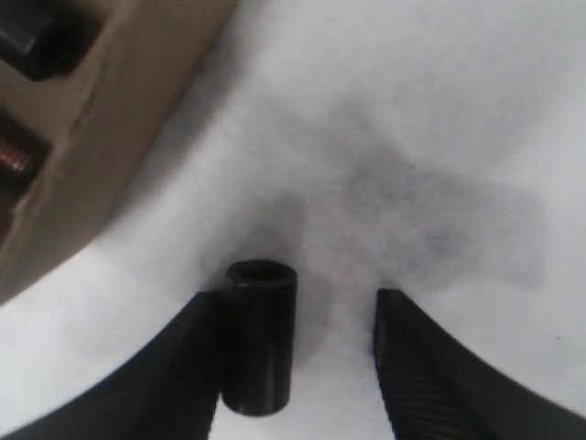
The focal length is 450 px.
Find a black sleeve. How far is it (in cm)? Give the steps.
Pixel: (258, 340)
Edges: (250, 415), (260, 261)
Size in pixels = √((260 − 250)² + (415 − 261)²) = 154 px
Actual size ≈ 3.9 cm
Distance from the camera = focal length × actual size ÷ size in pixels = 450 × 3.9 ÷ 154 = 11.4 cm
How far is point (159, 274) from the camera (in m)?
0.131
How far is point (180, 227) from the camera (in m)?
0.128
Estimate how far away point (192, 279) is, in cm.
13.1
